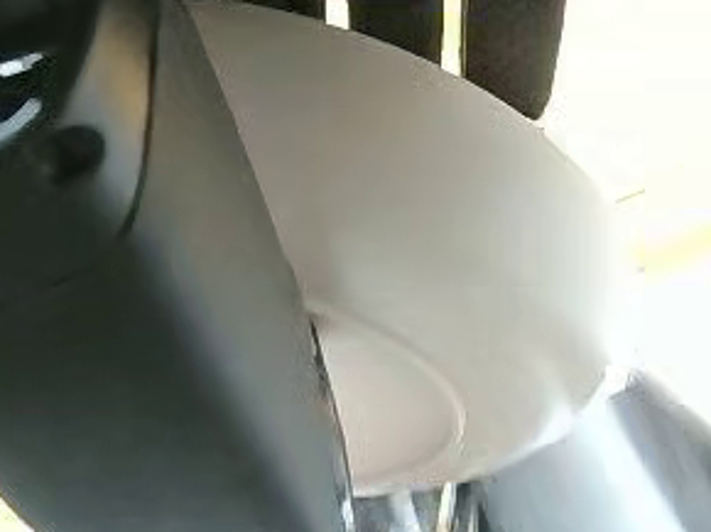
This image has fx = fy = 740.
depth reading for the surface at [540, 425]: 0.129 m
measured distance the surface at [386, 33] to the surface at [194, 388]: 0.090 m
the surface at [324, 486] distance from lens: 0.088 m
